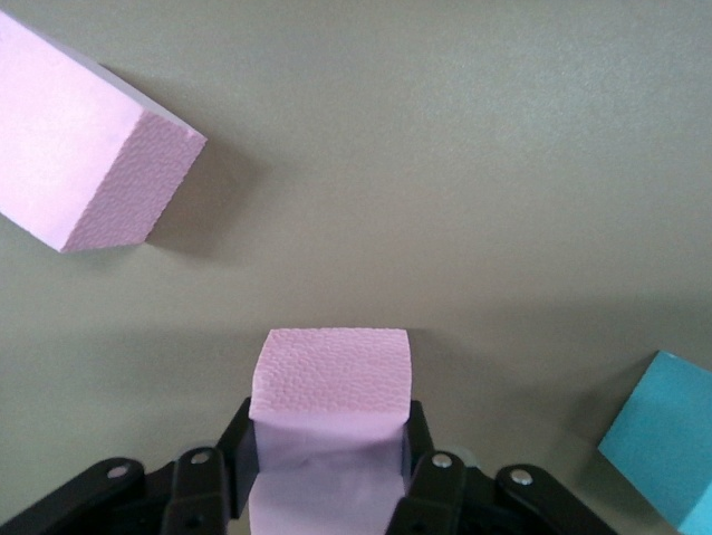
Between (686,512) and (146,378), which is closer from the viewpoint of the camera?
(686,512)

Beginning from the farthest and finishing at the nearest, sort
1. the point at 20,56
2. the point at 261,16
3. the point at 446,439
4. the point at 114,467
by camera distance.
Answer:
the point at 446,439 > the point at 261,16 > the point at 20,56 > the point at 114,467

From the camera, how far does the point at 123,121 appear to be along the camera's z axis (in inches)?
5.59

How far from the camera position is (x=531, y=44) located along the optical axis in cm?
18.9

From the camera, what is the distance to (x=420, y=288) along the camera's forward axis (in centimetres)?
20.4

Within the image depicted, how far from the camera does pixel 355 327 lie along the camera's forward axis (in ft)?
0.680

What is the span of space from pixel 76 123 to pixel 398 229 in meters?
0.130

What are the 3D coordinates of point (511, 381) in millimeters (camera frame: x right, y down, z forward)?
(76, 55, 209)

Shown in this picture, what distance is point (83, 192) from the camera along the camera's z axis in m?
0.145

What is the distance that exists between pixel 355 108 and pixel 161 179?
0.089 metres

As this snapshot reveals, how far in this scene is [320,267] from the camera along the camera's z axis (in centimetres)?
20.4

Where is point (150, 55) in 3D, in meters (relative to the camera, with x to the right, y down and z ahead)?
(-0.093, -0.096, 0.195)

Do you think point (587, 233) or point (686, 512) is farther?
point (587, 233)

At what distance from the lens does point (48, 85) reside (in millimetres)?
141

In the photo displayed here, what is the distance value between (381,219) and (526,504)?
0.433ft

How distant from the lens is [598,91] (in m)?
0.191

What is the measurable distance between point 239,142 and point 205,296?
74mm

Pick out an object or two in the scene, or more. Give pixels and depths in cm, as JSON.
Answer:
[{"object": "light blue cube", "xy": [669, 440], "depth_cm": 17.9}, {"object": "loose pink block", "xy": [83, 155], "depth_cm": 14.3}]
